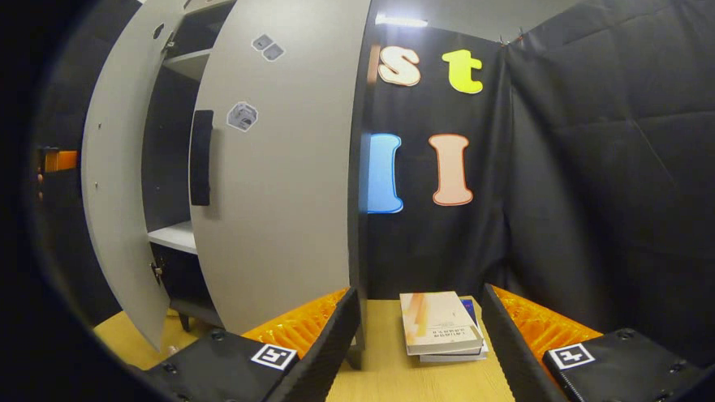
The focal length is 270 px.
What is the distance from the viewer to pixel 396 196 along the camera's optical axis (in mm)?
861

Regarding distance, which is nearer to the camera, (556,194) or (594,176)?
(594,176)

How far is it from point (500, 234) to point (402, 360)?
0.713 metres

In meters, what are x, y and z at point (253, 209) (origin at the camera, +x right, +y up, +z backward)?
(-0.171, -0.018, -0.398)

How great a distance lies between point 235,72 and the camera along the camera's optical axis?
0.355 metres

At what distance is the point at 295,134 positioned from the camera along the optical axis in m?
0.380

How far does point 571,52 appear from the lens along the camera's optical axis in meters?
0.530

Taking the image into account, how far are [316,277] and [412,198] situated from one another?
1.951 feet

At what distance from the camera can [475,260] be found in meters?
0.978

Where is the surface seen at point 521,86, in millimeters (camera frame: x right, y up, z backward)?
(693, 574, -855)

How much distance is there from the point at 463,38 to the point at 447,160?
767mm

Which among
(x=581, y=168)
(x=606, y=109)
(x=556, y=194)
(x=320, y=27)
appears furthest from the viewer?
(x=556, y=194)

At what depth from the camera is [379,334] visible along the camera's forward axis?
0.669m

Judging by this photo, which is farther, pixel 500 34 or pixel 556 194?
pixel 500 34

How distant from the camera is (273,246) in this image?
411 mm

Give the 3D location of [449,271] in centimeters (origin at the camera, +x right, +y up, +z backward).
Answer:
(35.7, -33.1, -96.5)

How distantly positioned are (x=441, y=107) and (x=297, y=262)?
88.0 centimetres

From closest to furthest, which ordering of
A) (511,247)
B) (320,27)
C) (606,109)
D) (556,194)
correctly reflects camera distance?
(320,27)
(606,109)
(556,194)
(511,247)

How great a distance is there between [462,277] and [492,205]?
0.373 metres

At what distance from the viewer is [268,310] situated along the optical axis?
0.441 m

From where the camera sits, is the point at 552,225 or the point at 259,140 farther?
the point at 552,225

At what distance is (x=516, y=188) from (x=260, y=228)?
3.062 feet

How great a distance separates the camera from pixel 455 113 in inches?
37.54
